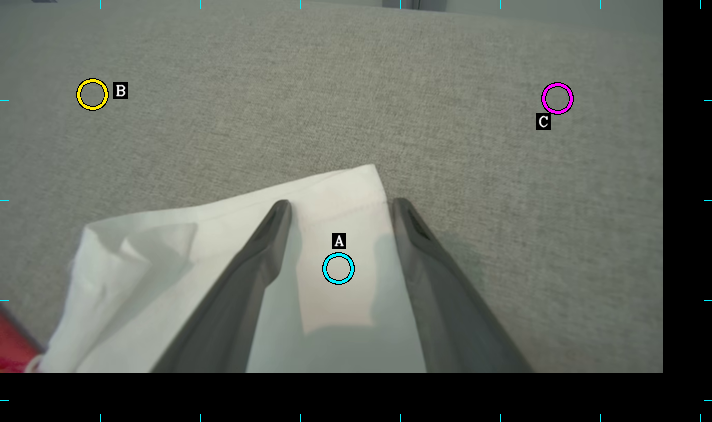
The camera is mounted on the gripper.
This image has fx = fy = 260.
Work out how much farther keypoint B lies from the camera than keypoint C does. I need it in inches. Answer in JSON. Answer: {"estimate_in": 1.7}
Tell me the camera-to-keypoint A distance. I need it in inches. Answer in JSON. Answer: {"estimate_in": 3.8}
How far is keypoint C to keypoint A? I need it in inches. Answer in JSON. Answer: {"estimate_in": 4.6}
